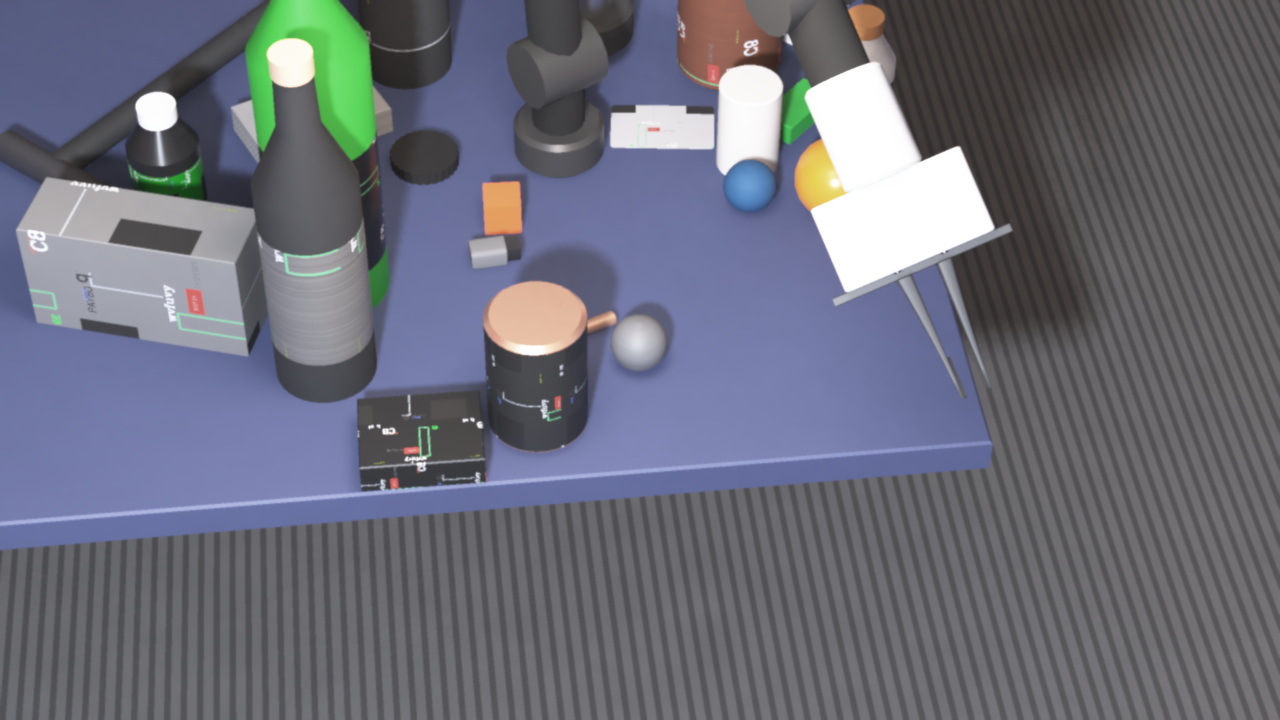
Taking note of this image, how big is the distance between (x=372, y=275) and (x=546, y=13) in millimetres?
246

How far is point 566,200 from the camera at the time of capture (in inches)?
80.02

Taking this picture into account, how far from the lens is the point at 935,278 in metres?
1.971

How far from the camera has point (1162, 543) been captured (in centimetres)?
262.5

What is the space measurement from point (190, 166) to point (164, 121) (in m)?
0.045

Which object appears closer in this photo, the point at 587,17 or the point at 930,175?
the point at 930,175

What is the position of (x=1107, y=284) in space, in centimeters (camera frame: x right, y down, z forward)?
(53.9, -8.7, 289.9)

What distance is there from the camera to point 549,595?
2.571 meters

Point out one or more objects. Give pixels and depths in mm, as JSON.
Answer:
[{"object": "ball", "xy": [749, 186], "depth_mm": 1993}, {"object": "block", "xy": [502, 208], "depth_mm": 1984}]

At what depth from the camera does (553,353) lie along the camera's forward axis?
176.4 centimetres

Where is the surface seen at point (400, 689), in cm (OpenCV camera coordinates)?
(-23.7, 32.6, 248.6)

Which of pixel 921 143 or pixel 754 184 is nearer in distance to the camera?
pixel 754 184

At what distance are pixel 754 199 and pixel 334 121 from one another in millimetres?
371

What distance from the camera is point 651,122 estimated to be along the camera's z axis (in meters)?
2.100

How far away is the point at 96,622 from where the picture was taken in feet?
8.340

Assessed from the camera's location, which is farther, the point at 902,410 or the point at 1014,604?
the point at 1014,604

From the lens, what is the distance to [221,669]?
250.1cm

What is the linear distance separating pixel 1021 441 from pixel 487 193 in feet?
3.058
